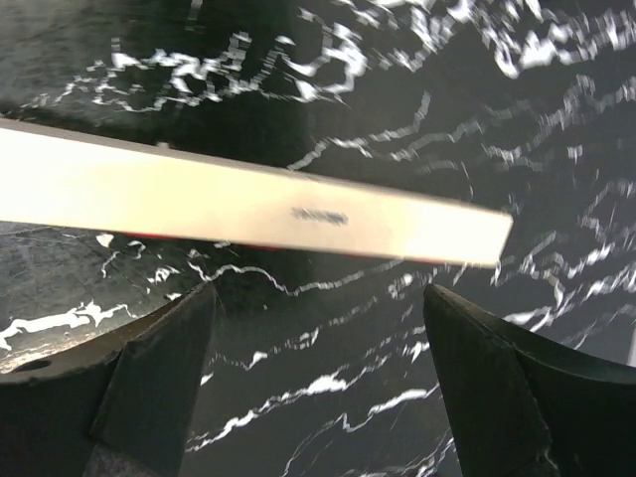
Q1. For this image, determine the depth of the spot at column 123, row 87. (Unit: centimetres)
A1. About 16.1 centimetres.

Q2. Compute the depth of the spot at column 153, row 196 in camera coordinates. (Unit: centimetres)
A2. I'd say 13.4 centimetres.

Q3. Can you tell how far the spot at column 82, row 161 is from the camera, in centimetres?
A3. Its depth is about 12.2 centimetres.

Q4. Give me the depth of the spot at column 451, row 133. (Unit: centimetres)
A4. About 23.5 centimetres.

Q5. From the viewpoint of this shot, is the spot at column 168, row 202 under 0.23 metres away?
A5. Yes

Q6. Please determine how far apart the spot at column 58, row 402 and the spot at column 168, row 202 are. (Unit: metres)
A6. The distance is about 0.086 metres.

